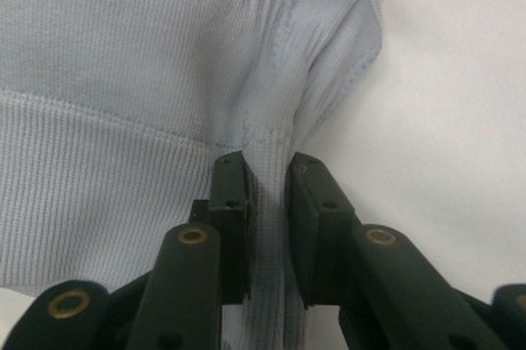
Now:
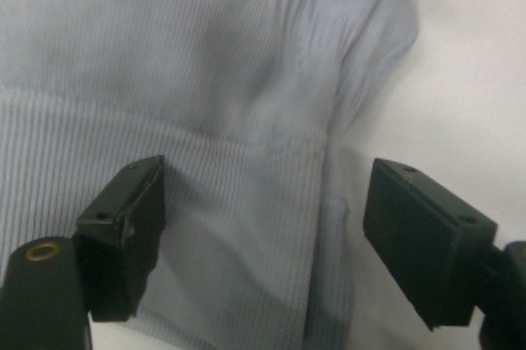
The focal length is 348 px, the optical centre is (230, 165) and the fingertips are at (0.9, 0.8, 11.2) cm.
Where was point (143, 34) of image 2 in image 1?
[139, 43]
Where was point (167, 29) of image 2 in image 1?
[161, 39]
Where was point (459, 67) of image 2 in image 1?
[421, 81]
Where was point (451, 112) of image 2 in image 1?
[413, 123]
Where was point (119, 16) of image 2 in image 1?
[116, 27]
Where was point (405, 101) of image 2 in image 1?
[372, 110]
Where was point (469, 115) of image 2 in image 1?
[428, 127]
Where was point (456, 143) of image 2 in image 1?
[416, 152]
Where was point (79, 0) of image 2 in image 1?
[79, 11]
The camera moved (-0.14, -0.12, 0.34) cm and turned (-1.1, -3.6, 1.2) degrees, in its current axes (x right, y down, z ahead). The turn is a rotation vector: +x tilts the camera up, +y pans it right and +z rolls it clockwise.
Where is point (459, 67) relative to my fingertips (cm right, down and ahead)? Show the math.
Same point in image 1: (421, 81)
Lens distortion: small
With the camera's turn undone = (421, 81) rotated by (1.1, 3.6, -1.2) degrees = (450, 66)
Disparity in x = 450 - 459 = -9 px, too small to triangulate
Estimated depth ≈ 13.0 cm
Right of the camera = (x - centre x) * depth / focal length = (459 - 230) * 13.0 / 348 = 8.6 cm
Down from the camera = (y - centre y) * depth / focal length = (67 - 165) * 13.0 / 348 = -3.7 cm
From the fingertips = (right, down, depth) - fingertips = (8.6, -3.7, 13.0) - (0.9, 0.8, 11.2) = (7.7, -4.5, 1.8) cm
If I closed now, would that point be between the fingertips? no
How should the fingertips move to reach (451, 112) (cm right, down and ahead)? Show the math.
Same point in image 1: (413, 123)
Lens distortion: small
With the camera's turn undone = (413, 123) rotated by (1.1, 3.6, -1.2) degrees = (441, 110)
Disparity in x = 441 - 451 = -10 px
Pixels from centre = 441 - 230 = 211 px
Depth = (focal length * move right - pixels from centre * move ahead) / disparity = (348 * (-0.14) - 211 * 0.34) / (-10) = (-48.72 - 71.74) / (-10) = -120.46 / (-10) = 12.0 cm
Right of the camera = (x - centre x) * depth / focal length = (451 - 230) * 12.0 / 348 = 7.6 cm
Down from the camera = (y - centre y) * depth / focal length = (112 - 165) * 12.0 / 348 = -1.8 cm
From the fingertips = (right, down, depth) - fingertips = (7.6, -1.8, 12.0) - (0.9, 0.8, 11.2) = (6.7, -2.6, 0.8) cm
If I closed now, would that point be between the fingertips? no
